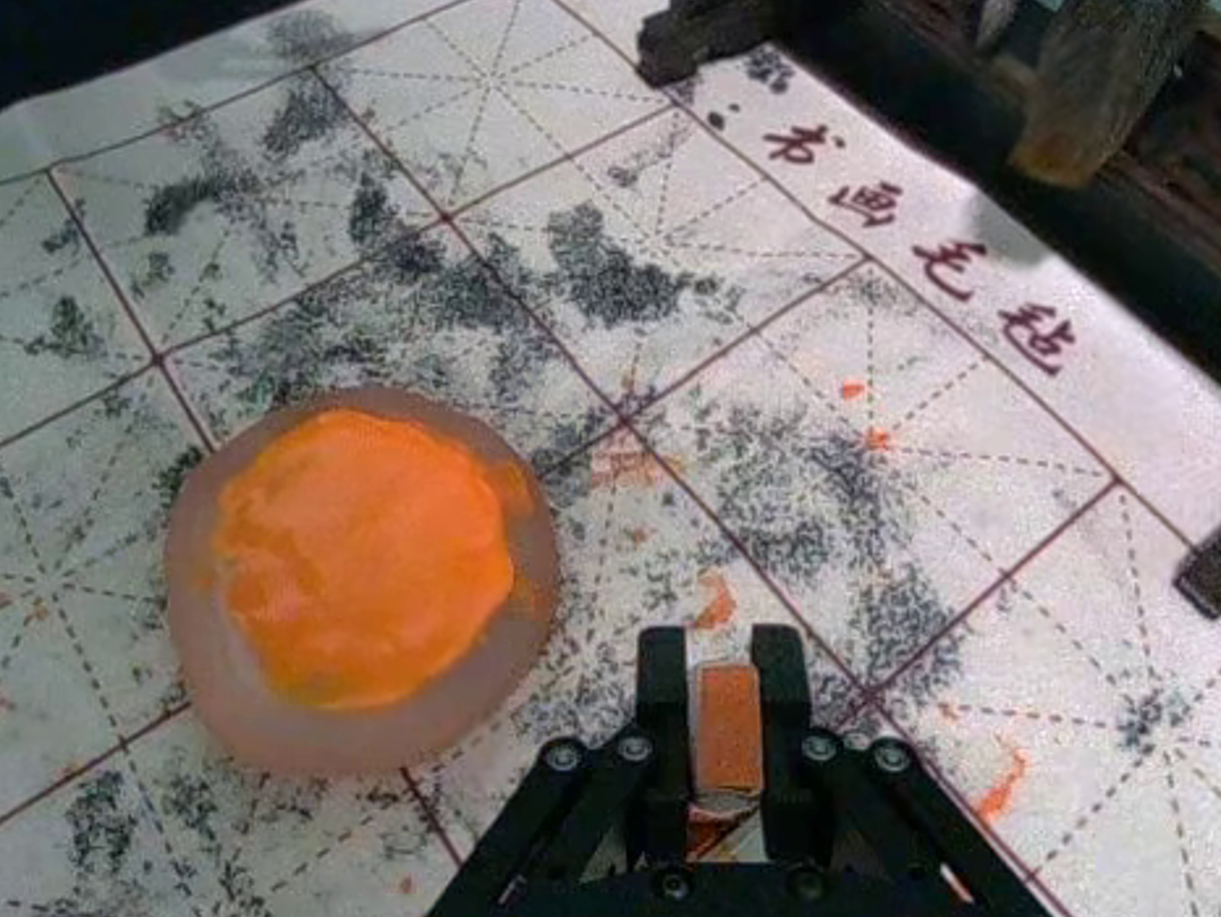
Q1. Quick question, how long is the orange-ended block at pixel (x=724, y=687) (m)? Leave out the unit.
A1. 0.020

Q2. So how far away from us is the orange-ended block at pixel (x=724, y=687) in this picture (m)? Leave out the unit.
A2. 0.145

